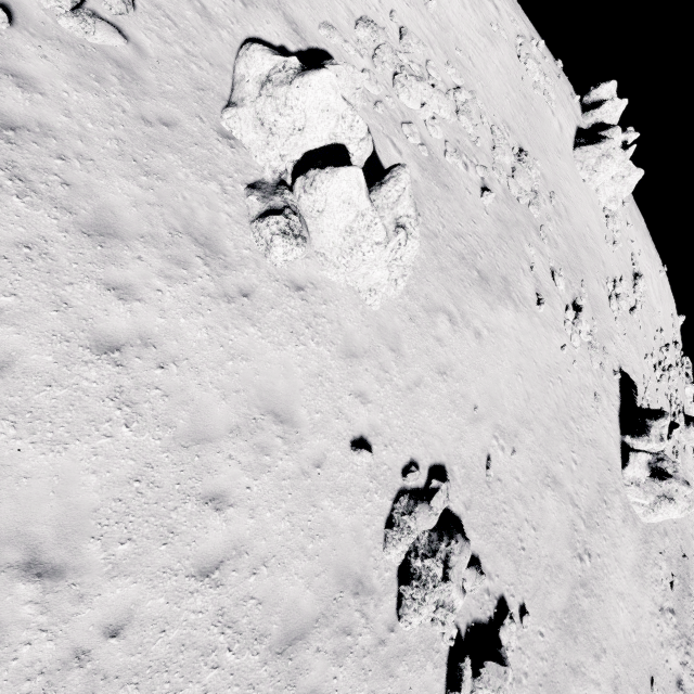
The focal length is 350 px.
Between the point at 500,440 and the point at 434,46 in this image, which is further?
the point at 434,46

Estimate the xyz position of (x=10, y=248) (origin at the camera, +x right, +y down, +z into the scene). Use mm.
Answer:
(-5291, -1542, 5453)

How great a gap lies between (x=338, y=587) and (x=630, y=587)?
19.0m

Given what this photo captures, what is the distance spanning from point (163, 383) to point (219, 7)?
10680 millimetres

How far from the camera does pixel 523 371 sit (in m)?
15.2

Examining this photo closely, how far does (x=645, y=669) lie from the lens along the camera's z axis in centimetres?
1638

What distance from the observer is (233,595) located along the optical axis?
614 centimetres

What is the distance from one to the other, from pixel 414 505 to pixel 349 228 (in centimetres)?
738

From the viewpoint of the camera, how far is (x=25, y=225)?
566cm

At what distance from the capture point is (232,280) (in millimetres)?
7664

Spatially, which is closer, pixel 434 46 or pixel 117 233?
pixel 117 233

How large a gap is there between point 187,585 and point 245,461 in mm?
2120

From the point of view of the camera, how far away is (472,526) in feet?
35.4

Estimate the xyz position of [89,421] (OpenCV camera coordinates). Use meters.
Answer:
(-4.06, 1.17, 5.47)

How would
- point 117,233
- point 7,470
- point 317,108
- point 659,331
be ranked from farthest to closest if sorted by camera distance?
point 659,331
point 317,108
point 117,233
point 7,470

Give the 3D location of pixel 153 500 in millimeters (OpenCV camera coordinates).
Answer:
(-3205, 2541, 5746)

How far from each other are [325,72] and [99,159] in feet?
16.6

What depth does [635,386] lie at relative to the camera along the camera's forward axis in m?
25.8

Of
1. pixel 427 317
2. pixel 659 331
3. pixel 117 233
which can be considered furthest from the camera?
pixel 659 331

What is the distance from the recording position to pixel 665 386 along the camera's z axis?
3378cm

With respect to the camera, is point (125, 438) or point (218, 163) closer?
point (125, 438)

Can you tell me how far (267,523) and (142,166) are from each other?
25.1 ft

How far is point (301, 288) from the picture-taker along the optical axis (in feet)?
28.8
